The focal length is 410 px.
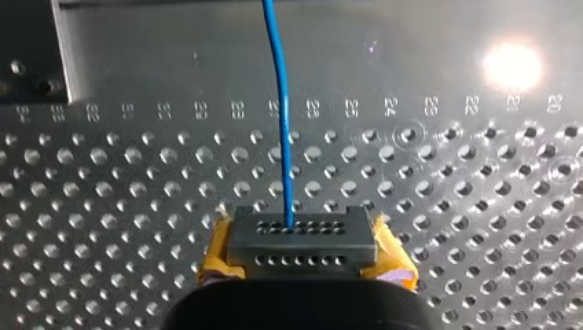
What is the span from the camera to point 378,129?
8.58 inches

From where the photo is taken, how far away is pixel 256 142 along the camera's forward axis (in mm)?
225

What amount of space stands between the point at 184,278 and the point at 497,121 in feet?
0.649

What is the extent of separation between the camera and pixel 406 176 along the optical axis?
22.4 centimetres

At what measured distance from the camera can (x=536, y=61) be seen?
20.2 centimetres

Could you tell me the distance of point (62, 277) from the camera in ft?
0.862

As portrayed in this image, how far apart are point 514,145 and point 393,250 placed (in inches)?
5.31

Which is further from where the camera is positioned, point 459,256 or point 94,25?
point 459,256

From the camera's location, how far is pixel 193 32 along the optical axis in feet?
0.690

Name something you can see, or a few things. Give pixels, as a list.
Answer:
- blue cable [283, 105]

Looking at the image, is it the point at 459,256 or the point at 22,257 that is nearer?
the point at 459,256

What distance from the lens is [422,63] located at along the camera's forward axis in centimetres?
20.7

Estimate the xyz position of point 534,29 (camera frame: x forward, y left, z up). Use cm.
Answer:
(19.8, -11.5, 7.0)

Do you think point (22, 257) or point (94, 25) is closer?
point (94, 25)

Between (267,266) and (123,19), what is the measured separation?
16.4 cm

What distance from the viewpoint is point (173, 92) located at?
0.220 meters

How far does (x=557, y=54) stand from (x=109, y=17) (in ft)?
0.729

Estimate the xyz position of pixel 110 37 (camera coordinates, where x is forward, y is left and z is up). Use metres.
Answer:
(0.214, 0.094, 0.071)
